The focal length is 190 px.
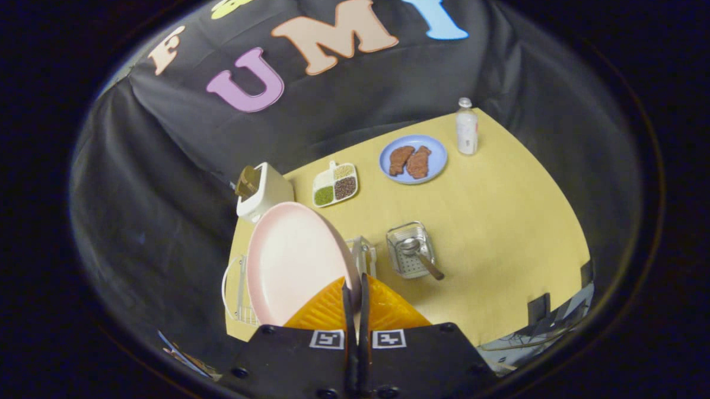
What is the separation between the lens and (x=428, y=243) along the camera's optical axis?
0.367 meters

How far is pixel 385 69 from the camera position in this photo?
53.4cm

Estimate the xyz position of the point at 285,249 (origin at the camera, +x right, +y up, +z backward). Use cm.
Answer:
(-9.2, -7.4, -23.5)

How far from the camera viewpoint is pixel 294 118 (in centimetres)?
71.2

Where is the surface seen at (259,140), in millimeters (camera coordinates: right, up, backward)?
(-432, 306, -767)

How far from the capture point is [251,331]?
42.8 cm

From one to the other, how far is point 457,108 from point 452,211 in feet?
1.735

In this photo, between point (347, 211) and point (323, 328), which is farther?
point (347, 211)

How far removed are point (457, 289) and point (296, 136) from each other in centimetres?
85.4

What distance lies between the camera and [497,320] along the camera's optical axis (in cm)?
23.3

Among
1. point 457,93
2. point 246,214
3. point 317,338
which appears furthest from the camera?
point 457,93

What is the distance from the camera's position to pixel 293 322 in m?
0.078

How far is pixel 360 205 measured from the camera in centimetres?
54.9

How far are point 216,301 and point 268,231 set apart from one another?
769mm

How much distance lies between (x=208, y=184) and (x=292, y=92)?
655 mm

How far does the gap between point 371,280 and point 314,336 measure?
2.84 inches

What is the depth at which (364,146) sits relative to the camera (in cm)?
69.3

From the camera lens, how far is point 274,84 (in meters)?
0.563

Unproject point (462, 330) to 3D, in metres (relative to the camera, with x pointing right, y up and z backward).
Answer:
(0.221, -0.309, -0.261)

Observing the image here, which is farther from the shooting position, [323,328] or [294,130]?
[294,130]

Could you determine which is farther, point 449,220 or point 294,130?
point 294,130

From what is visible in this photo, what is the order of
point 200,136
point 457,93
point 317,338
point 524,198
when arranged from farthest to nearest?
point 200,136
point 457,93
point 524,198
point 317,338

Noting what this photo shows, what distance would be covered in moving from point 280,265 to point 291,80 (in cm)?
70.5
